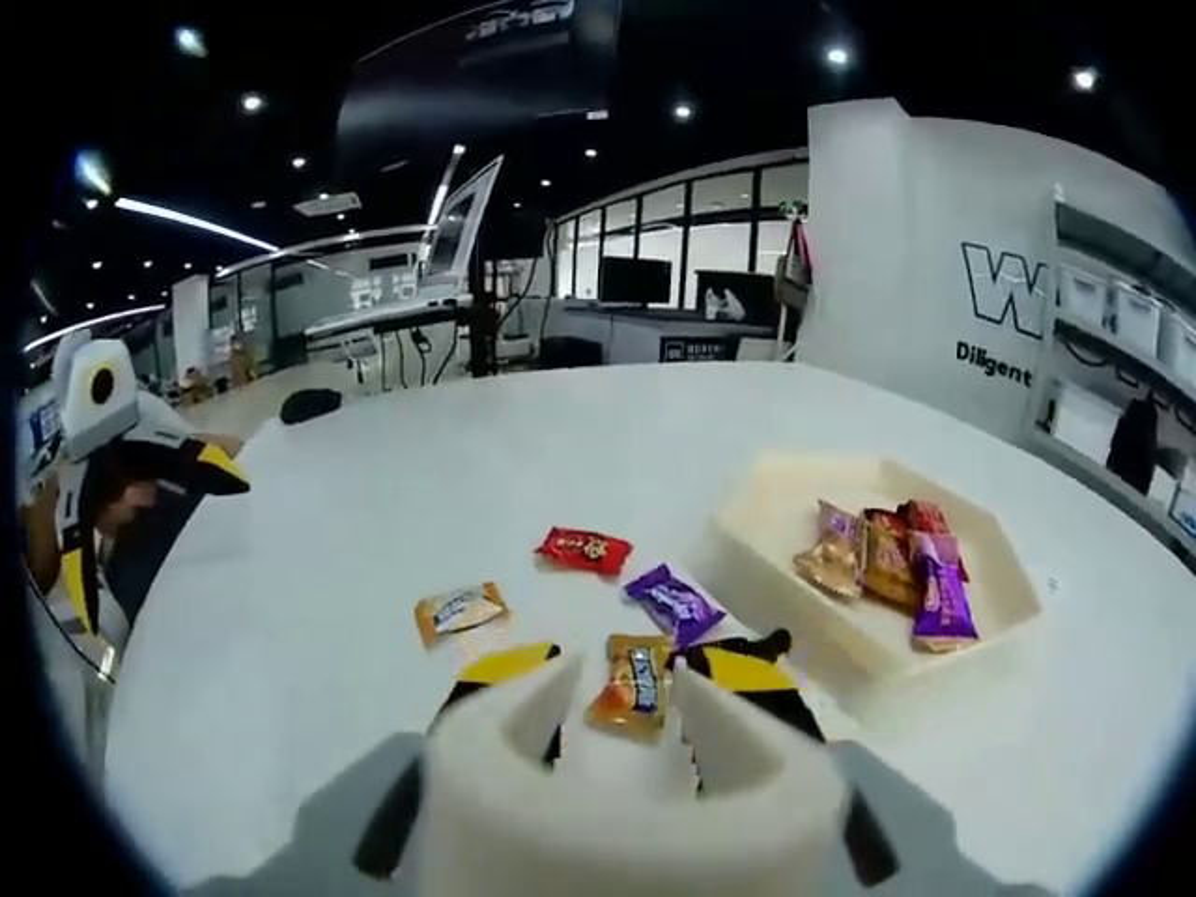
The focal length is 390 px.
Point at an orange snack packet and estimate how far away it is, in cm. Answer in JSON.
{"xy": [632, 683], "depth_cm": 12.7}
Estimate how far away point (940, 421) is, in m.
0.565
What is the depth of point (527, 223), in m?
2.059
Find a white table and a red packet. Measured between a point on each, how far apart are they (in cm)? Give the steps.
White table: pixel (376, 541), depth ≈ 20.0 cm
Red packet: pixel (583, 548), depth ≈ 19.8 cm
Gap across the image ≈ 12.8 cm
Depth gap = 20.0 − 19.8 = 0.2 cm
Straight-line distance = √(gap across the image² + depth gap²) = √(12.8² + 0.2²) = 12.8 cm
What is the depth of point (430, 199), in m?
3.897
